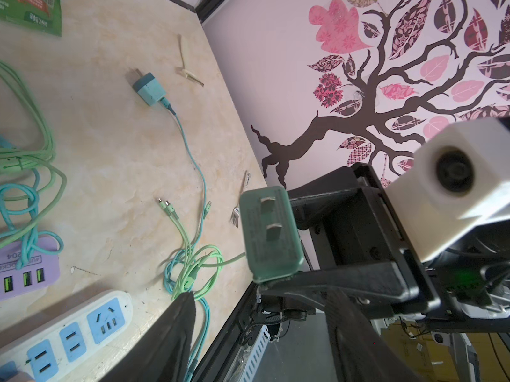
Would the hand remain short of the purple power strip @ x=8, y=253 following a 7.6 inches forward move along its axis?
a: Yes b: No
b
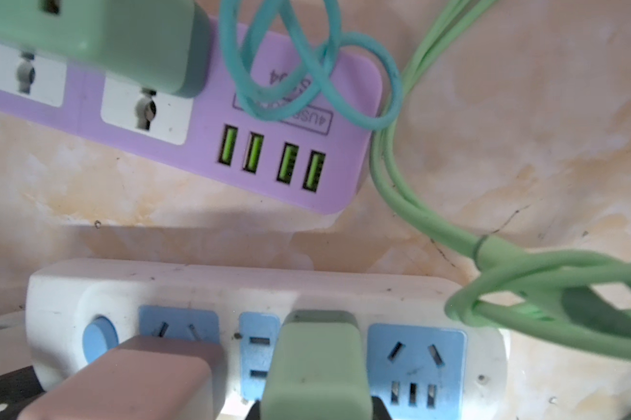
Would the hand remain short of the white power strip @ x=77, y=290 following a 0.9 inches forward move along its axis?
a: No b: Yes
b
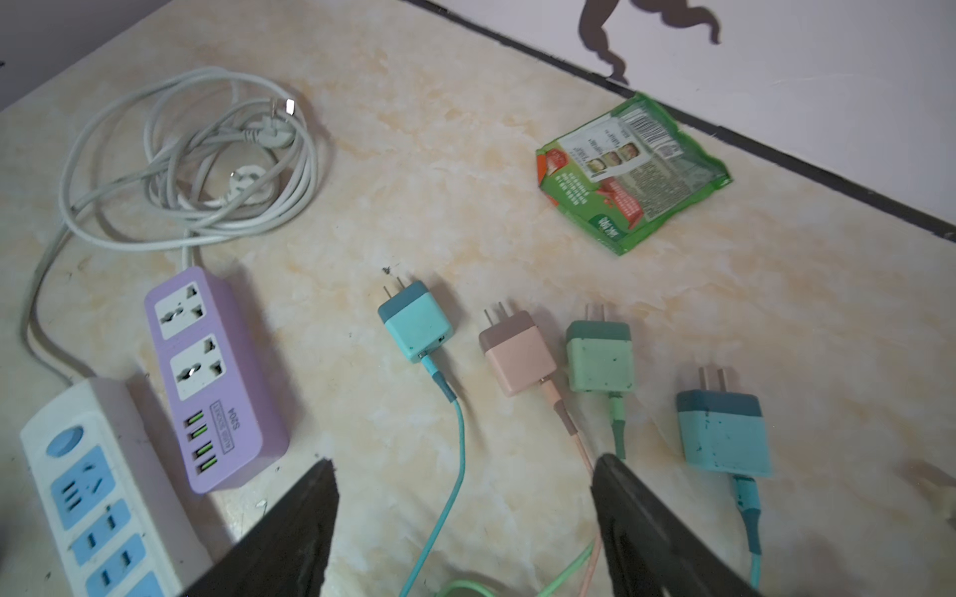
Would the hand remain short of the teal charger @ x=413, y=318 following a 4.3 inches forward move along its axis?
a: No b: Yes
b
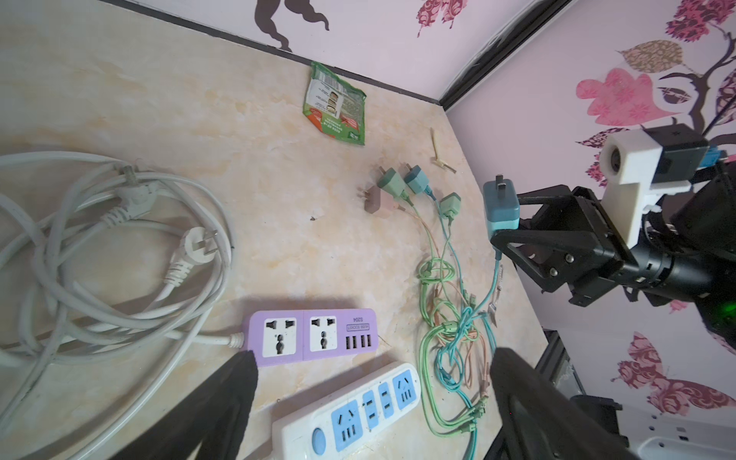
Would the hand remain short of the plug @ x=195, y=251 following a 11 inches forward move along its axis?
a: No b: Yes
a
